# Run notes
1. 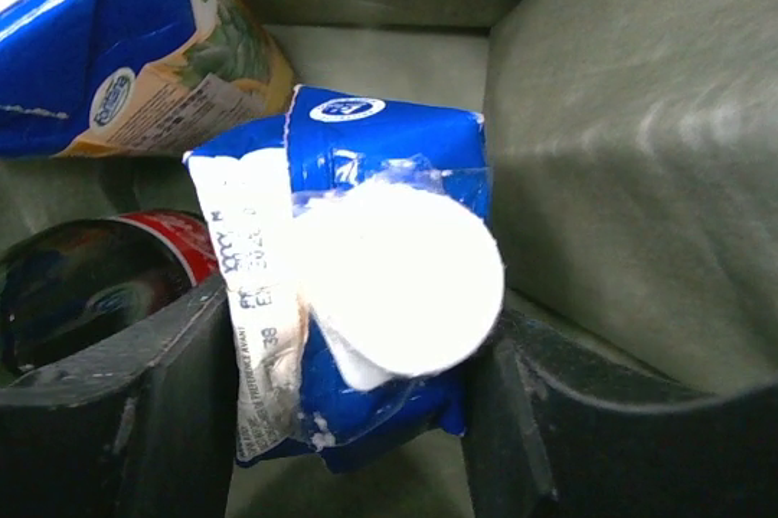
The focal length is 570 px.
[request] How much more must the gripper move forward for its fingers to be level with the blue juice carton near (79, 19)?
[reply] About 3.0 centimetres, forward only.
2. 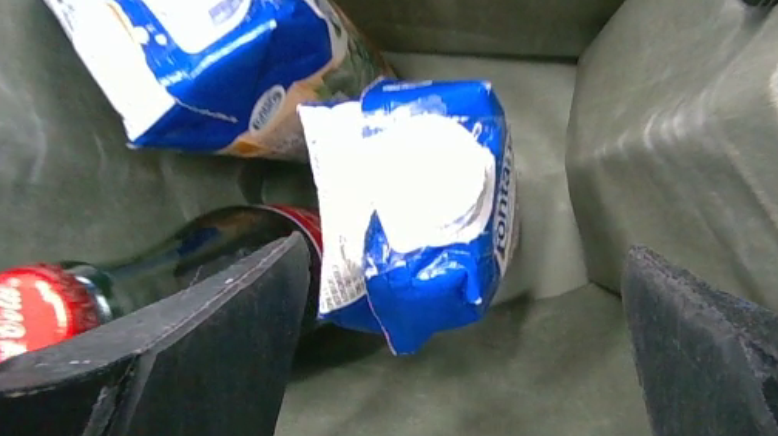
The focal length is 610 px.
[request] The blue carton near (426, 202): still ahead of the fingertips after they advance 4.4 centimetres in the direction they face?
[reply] no
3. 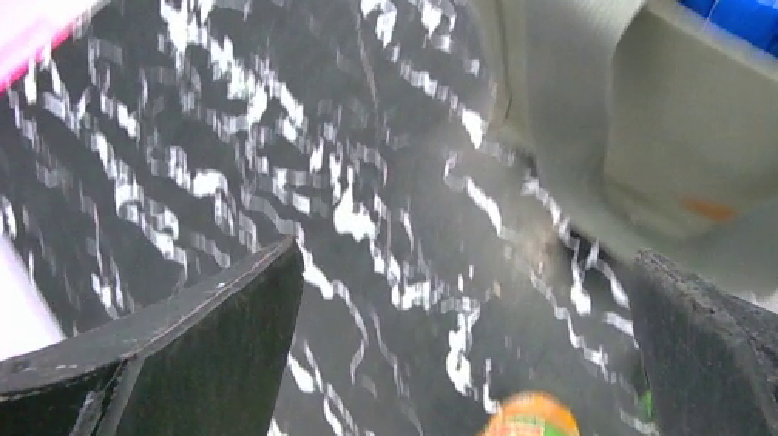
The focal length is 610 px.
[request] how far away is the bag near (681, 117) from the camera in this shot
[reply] The bag near (681, 117) sits about 23.6 centimetres away.
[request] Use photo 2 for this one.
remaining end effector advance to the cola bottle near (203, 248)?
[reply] I'd say 3.2 centimetres.
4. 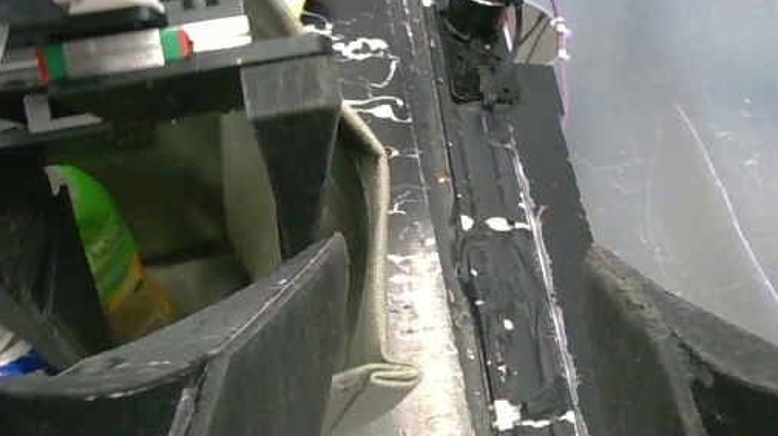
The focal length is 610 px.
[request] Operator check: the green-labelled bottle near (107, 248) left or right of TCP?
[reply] Left.
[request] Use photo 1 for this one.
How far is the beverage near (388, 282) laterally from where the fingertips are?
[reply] Approximately 0.7 centimetres right.
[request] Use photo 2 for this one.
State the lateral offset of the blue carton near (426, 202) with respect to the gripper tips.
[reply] 0.9 centimetres left, roughly.
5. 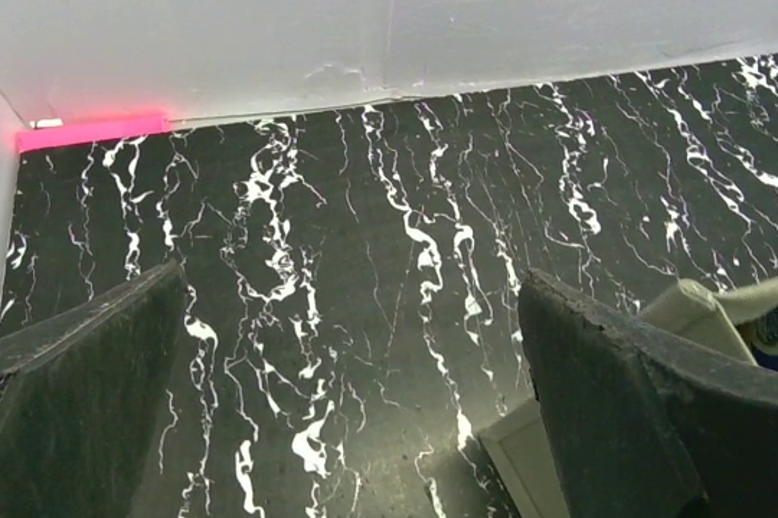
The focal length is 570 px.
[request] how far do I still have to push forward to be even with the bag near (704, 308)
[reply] Roughly 2.0 centimetres ahead of the tips.
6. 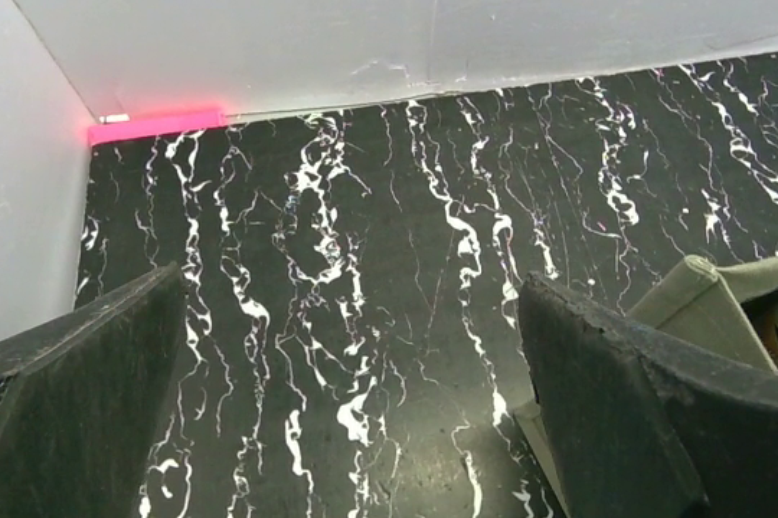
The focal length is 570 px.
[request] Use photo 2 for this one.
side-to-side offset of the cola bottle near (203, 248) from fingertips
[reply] That's 8.8 centimetres left.
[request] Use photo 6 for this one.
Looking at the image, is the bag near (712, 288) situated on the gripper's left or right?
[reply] The answer is right.
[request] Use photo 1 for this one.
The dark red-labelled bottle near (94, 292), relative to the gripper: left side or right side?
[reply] The dark red-labelled bottle near (94, 292)? left.
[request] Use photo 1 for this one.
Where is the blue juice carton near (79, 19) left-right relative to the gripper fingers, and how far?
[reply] 5.9 centimetres left, roughly.
